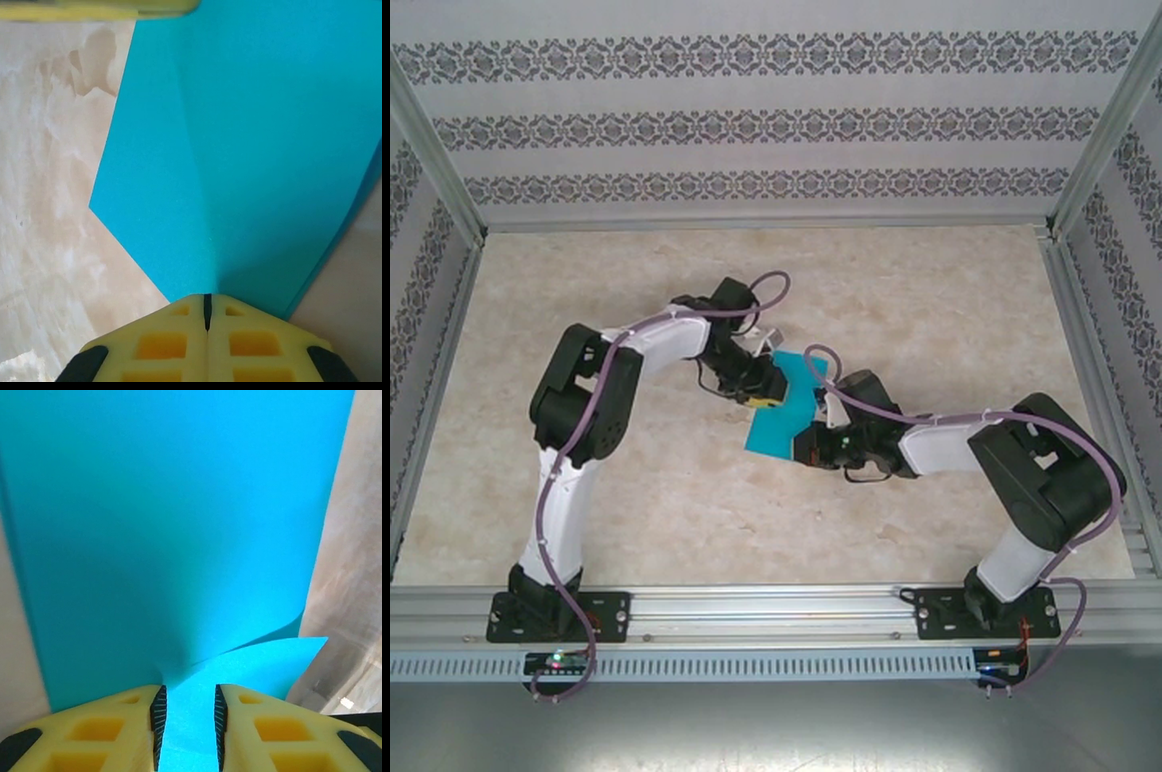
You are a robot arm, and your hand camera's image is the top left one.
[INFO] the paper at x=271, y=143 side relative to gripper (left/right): right
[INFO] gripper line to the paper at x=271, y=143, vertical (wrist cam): 1.9 inches up
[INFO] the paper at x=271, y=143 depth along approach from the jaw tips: 0.3 inches
